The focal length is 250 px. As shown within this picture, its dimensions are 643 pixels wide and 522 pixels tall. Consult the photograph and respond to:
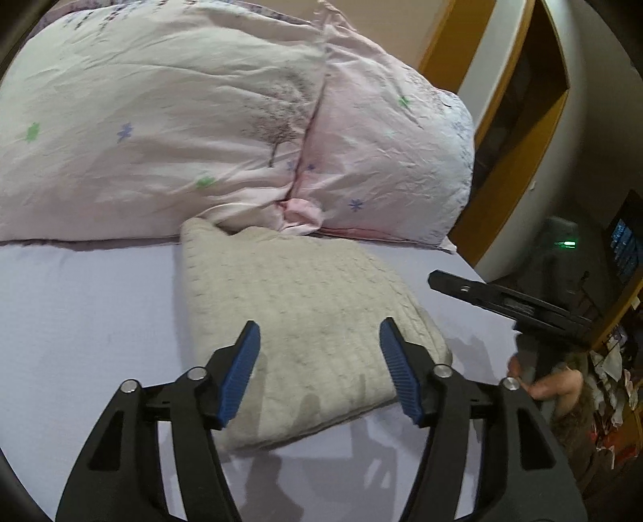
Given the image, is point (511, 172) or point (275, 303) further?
point (511, 172)

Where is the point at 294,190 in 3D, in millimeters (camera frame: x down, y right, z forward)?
(-119, -35, 388)

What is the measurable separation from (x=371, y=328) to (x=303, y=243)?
132mm

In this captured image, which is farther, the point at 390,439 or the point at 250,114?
the point at 250,114

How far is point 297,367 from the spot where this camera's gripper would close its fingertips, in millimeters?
61

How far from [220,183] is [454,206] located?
1.617 ft

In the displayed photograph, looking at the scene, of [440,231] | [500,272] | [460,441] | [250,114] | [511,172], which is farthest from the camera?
[500,272]

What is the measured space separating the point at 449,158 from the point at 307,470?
54.8 centimetres

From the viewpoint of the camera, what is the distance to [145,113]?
0.184 meters

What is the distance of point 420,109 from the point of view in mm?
368

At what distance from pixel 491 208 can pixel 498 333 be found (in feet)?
4.793

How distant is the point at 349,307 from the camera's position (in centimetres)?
23.2

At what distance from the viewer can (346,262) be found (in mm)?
290

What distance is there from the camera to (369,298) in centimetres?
25.4

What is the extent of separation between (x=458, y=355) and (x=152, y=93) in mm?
530

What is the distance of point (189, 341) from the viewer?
0.197 metres

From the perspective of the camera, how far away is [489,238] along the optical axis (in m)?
1.497

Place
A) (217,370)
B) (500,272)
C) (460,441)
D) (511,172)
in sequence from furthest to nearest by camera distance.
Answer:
1. (500,272)
2. (511,172)
3. (217,370)
4. (460,441)

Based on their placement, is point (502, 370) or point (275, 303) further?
point (502, 370)

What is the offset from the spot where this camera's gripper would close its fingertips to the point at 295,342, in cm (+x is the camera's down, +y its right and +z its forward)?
(2.5, -1.6, 5.4)

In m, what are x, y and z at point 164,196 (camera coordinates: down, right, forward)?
(-0.080, -0.178, 0.245)

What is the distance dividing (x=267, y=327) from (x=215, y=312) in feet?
0.133

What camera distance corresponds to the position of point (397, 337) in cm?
9.8

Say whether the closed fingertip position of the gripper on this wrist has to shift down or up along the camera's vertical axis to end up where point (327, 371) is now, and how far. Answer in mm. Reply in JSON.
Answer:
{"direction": "down", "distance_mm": 48}

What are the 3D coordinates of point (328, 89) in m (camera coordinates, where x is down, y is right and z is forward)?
(-0.270, 0.019, 0.317)

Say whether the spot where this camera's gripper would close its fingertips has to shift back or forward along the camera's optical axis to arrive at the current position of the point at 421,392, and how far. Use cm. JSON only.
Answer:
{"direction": "back", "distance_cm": 6.2}

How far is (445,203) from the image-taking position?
49.0cm
